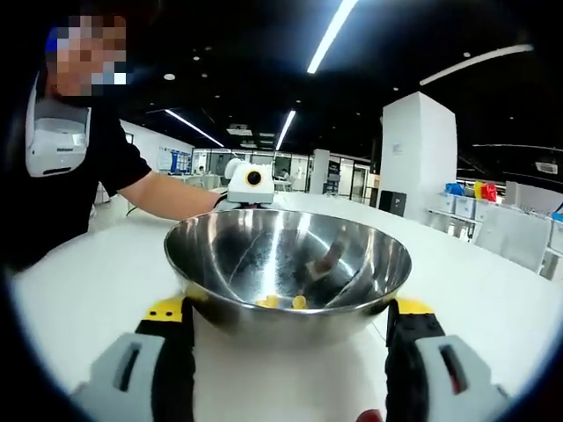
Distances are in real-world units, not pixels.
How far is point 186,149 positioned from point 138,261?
23.725 feet

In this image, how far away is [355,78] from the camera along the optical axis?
2388mm

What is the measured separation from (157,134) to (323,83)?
5.79 m

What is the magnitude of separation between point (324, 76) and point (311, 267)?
3365mm

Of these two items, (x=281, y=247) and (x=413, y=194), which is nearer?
(x=281, y=247)

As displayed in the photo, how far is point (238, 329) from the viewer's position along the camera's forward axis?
7.0cm

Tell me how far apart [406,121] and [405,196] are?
48.58 inches

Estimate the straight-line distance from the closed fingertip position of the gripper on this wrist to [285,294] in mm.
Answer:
72

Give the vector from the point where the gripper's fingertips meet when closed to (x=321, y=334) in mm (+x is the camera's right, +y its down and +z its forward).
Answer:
(2, -2, -61)

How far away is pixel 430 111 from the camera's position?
1.97 metres

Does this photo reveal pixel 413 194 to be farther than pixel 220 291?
Yes

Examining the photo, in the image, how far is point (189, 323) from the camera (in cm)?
7.5

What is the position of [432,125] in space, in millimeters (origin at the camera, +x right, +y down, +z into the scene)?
(2199, -1346, 2015)

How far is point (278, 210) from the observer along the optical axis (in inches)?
9.22

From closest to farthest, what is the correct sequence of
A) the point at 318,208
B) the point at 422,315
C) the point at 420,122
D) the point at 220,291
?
the point at 422,315, the point at 220,291, the point at 318,208, the point at 420,122

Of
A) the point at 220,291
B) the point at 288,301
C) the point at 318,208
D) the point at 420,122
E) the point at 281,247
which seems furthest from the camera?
the point at 420,122

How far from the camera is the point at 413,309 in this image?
74mm

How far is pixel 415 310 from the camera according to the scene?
0.239ft

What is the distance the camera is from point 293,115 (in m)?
4.37

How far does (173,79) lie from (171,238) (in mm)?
4033

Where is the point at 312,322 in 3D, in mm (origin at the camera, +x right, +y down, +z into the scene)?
(9, 43, 63)

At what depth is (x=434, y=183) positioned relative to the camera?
2.17m

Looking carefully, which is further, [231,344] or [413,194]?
[413,194]

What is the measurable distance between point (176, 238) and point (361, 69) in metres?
3.22

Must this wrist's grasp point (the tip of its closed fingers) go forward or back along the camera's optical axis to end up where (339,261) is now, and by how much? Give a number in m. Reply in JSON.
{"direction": "forward", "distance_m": 0.067}

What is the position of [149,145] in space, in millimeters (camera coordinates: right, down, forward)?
(-4930, -2319, 4769)

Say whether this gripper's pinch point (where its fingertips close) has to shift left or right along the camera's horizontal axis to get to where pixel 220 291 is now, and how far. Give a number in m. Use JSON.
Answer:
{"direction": "left", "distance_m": 0.078}
